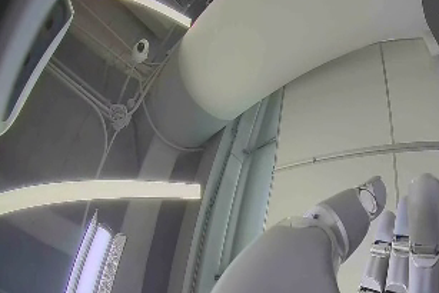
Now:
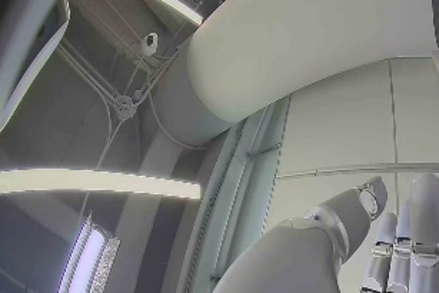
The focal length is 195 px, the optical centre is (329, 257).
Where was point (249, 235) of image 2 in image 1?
[251, 230]
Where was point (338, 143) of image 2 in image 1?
[334, 130]
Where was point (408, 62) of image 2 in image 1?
[399, 44]
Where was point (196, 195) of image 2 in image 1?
[196, 195]
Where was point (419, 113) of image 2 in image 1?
[413, 93]
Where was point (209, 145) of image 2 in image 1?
[205, 145]
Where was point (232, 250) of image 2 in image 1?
[235, 247]
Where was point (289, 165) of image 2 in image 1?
[287, 156]
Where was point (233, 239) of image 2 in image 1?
[235, 236]
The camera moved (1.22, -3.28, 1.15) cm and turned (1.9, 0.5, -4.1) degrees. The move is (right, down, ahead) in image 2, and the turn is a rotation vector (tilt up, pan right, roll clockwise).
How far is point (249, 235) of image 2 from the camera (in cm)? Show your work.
Match in image 1: (251, 230)
Lens distortion: small
Corrected for the turn = (251, 230) rotated by (-1.9, -0.5, 4.1) degrees = (251, 231)
Parallax in y = 231 − 235 = -4 px, too small to triangulate
Estimated depth ≈ 178.7 cm
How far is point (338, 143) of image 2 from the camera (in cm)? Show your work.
Match in image 1: (334, 130)
Lens distortion: too large to triangulate
Estimated depth ≈ 127.3 cm
